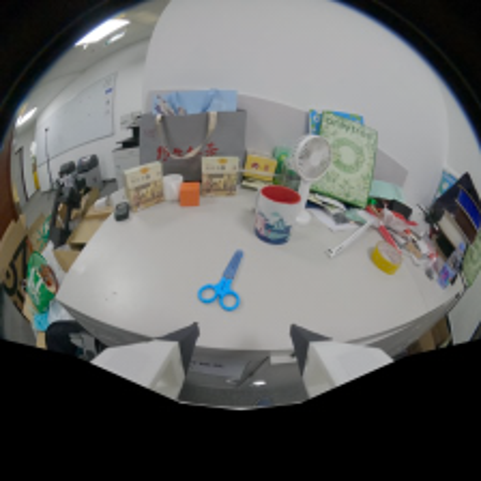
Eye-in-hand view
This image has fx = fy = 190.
[request] I'd like to know the width of the mug at column 278, row 207. [centimeters]
[reply] 7.7
[request] Okay, the blue scissors versus the mug at column 278, row 207: which one's closer to the camera?
[reply] blue scissors
[request] Out of the grey bag and the small white fan at column 312, row 155, which is closer in?
[reply] small white fan
